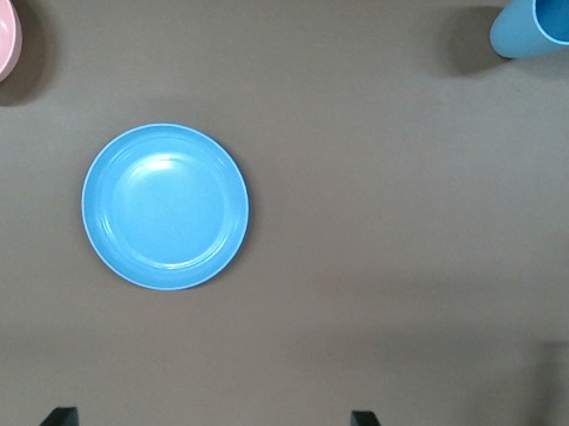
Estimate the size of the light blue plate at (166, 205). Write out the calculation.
Actual span: about 20.2 cm
Edges: (81, 207), (249, 207)
Apparent span = 249 - 81 = 168 px
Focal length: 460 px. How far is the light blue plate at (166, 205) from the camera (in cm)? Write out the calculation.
Depth = focal length * actual span / apparent span = 460 * 20.2 / 168 = 55.3 cm
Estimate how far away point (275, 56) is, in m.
0.54
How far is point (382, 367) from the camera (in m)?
0.61
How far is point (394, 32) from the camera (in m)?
0.54
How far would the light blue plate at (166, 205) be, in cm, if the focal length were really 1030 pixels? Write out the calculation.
Depth = focal length * actual span / apparent span = 1030 * 20.2 / 168 = 123.8 cm
